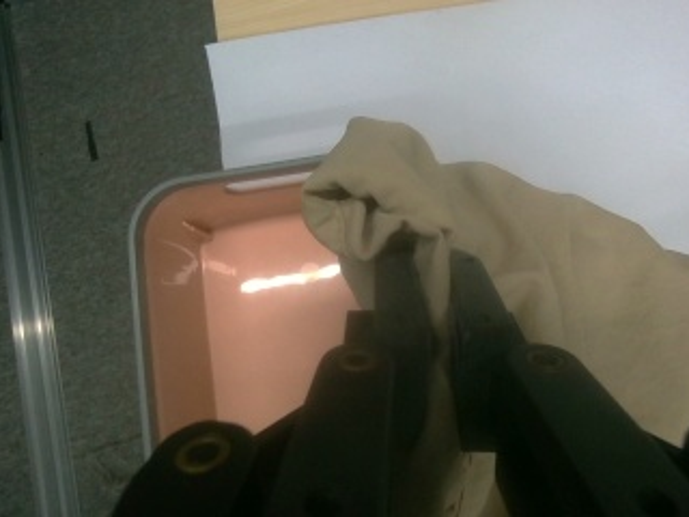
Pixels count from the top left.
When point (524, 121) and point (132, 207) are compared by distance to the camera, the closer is point (524, 121).
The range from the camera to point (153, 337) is thirty centimetres.
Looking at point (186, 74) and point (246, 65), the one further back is point (186, 74).
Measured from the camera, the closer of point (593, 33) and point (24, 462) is point (593, 33).
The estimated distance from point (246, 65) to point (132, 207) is eighty-two centimetres.
